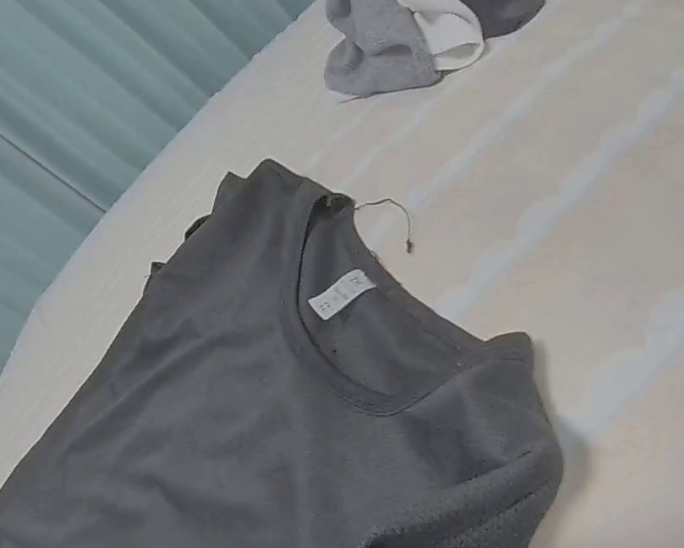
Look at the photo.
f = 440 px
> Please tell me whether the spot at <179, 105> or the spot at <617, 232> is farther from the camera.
spot at <179, 105>
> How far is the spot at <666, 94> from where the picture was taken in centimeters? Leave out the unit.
18.0
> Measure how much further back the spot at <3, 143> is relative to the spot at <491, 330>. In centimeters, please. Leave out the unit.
118.2
